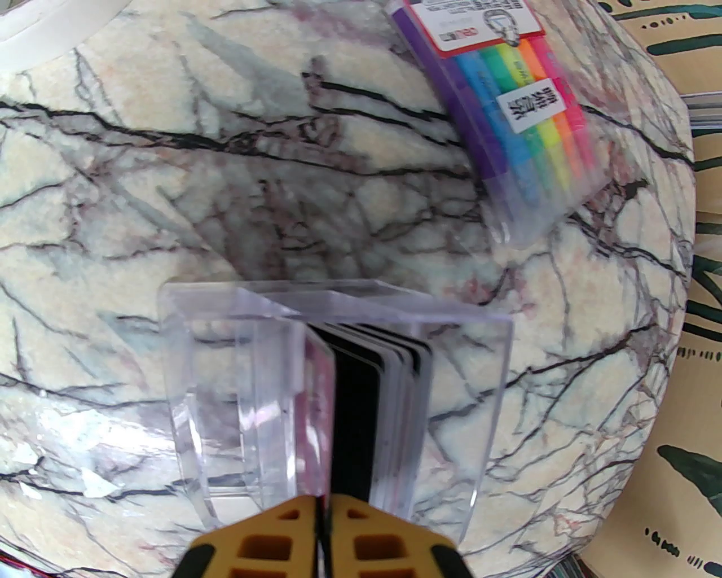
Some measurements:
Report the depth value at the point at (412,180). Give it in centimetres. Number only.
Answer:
16.1
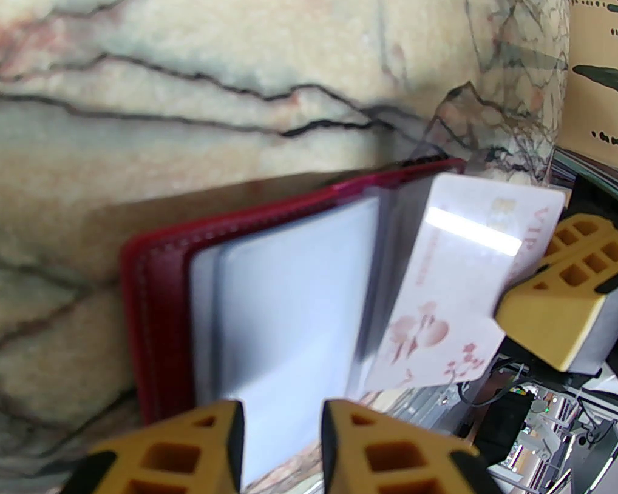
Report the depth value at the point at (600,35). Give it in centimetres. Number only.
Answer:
46.3
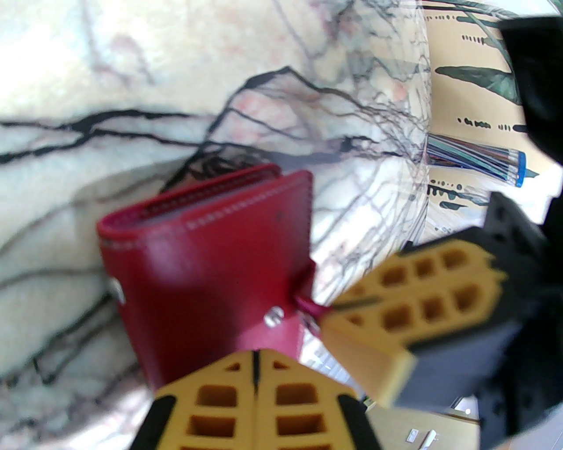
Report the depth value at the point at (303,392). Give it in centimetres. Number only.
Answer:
6.9
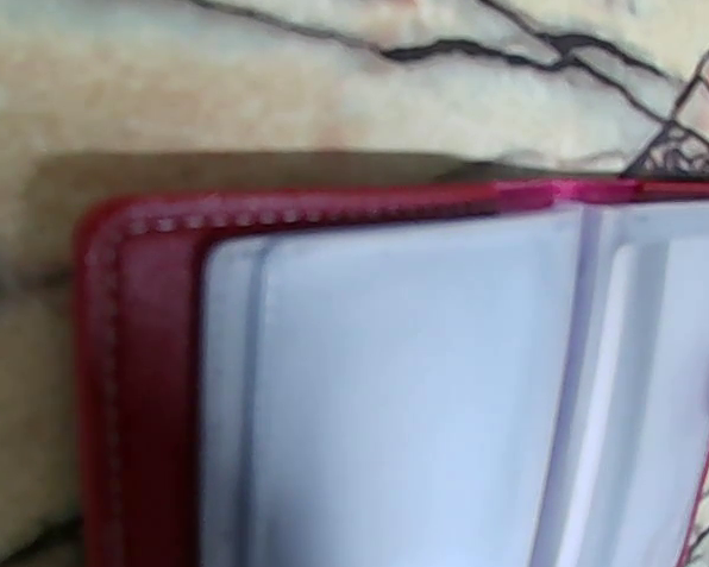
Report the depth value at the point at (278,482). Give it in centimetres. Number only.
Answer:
9.2
